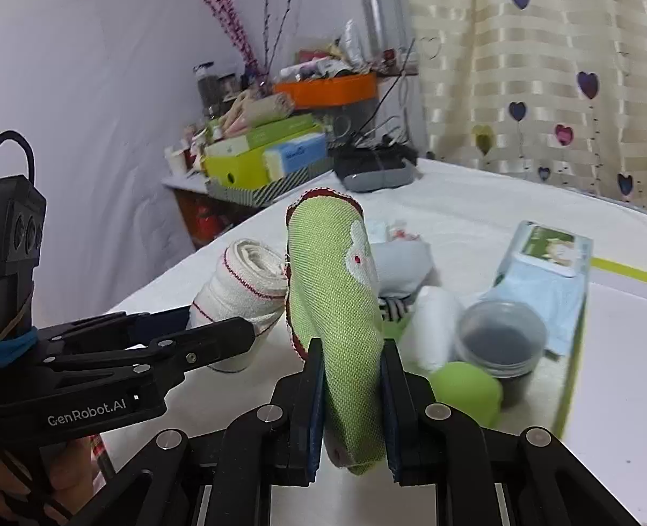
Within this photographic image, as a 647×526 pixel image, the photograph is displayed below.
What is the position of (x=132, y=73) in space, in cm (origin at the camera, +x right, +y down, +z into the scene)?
(-70.3, -67.8, 90.2)

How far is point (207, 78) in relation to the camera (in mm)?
1065

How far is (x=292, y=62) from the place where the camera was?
85.7cm

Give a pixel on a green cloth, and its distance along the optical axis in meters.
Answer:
[337, 293], 0.112 meters

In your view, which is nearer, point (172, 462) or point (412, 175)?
point (172, 462)

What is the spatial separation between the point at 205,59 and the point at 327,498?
4.452 feet

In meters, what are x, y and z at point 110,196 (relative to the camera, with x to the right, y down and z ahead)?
(-0.780, -0.241, 1.009)

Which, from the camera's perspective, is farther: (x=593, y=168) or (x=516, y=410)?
(x=593, y=168)

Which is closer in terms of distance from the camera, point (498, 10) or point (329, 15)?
point (498, 10)

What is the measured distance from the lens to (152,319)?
7.17 inches

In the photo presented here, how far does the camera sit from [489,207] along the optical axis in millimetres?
467

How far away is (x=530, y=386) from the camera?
8.51 inches

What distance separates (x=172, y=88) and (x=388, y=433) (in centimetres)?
131.0

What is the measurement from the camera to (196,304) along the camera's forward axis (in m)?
0.17

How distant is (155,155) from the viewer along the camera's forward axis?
1079mm

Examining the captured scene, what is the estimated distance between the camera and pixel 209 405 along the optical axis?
267mm

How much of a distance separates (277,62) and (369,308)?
107.9 cm

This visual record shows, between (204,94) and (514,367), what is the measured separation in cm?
129.1
